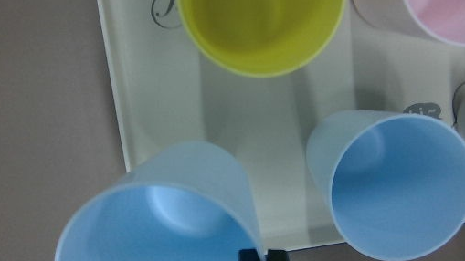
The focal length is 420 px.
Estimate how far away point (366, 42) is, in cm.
26.5
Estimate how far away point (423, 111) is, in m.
0.280
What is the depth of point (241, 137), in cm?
26.9
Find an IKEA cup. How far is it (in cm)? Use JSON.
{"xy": [393, 174], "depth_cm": 25.3}
